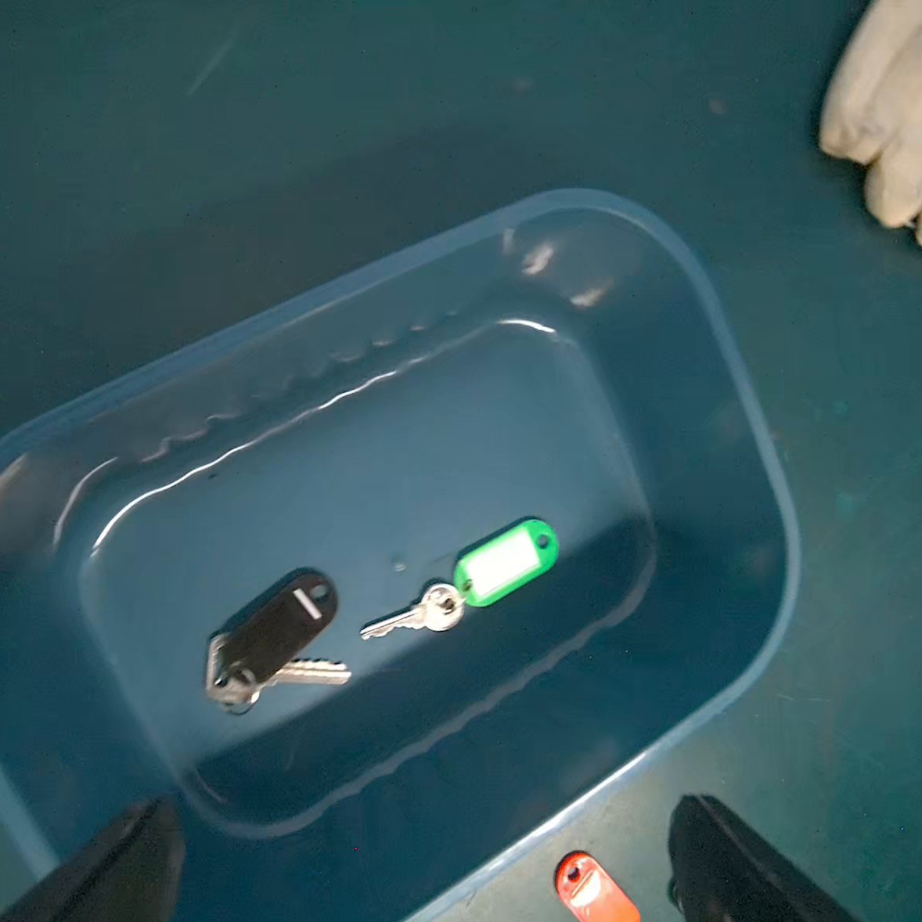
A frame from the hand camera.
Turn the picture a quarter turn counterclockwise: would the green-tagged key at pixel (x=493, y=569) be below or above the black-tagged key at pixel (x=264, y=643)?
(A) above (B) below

(A) above

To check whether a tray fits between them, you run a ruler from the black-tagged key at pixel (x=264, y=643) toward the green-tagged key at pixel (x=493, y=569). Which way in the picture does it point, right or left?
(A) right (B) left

(A) right

